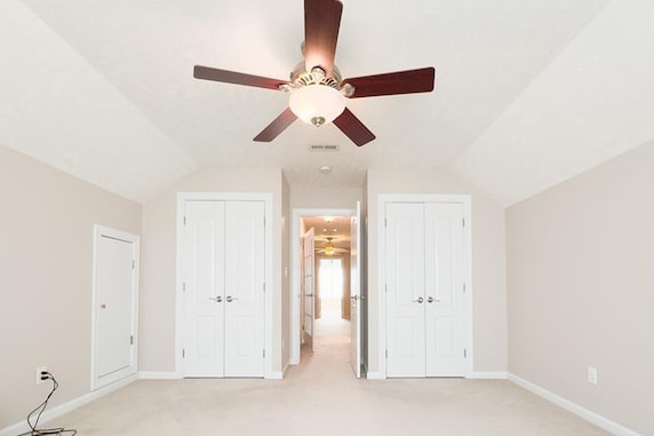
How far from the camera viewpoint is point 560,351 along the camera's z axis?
12.7 feet

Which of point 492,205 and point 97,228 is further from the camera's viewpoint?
point 492,205

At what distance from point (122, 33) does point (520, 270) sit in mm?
4258

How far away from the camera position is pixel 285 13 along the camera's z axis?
7.67ft

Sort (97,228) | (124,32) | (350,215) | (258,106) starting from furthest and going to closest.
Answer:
(350,215), (97,228), (258,106), (124,32)

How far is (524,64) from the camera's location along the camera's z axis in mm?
2790

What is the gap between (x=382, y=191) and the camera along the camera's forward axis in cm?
518

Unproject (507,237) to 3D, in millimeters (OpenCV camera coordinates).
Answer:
(2110, 229, 5072)

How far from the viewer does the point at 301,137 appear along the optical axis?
13.9 ft

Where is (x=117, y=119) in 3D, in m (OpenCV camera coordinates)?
(-1.68, -0.79, 3.51)

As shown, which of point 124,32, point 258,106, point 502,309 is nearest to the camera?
point 124,32

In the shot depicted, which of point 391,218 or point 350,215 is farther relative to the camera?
point 350,215

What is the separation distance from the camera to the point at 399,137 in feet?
13.7

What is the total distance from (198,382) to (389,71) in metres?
3.80

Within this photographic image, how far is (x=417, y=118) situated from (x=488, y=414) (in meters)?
2.57

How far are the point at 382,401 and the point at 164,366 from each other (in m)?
2.57

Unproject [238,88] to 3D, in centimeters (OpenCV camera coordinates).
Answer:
(-65, -95, 323)

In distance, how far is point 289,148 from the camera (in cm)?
452

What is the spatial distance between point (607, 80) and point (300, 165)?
3.20 metres

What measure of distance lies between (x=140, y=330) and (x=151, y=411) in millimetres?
1459

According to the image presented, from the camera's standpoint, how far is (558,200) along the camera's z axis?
3967 millimetres

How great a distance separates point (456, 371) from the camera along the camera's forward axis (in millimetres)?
4978
